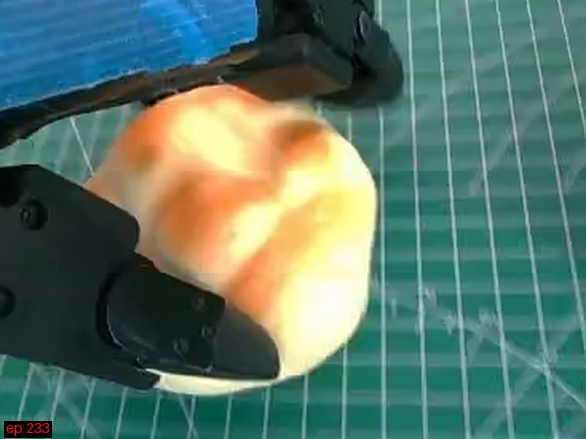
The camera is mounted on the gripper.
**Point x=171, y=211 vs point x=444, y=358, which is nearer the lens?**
point x=171, y=211

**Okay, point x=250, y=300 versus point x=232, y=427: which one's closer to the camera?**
point x=250, y=300

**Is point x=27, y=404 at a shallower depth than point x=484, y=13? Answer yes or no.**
yes

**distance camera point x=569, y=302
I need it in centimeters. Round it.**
15cm

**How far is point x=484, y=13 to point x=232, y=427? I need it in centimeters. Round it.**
15cm

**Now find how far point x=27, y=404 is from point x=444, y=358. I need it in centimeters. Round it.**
11cm

